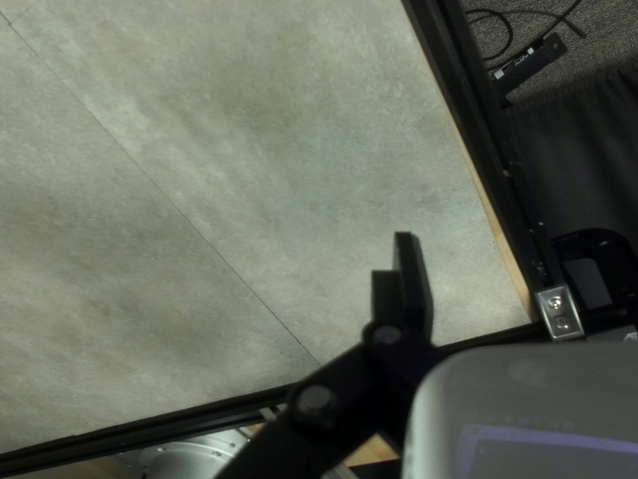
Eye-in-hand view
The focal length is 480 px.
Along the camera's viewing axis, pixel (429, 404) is 7.4 cm out.
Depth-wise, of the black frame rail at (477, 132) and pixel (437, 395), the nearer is pixel (437, 395).
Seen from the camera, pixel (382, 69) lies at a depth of 21.7 cm.
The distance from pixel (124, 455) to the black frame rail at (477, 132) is 45.9 cm.
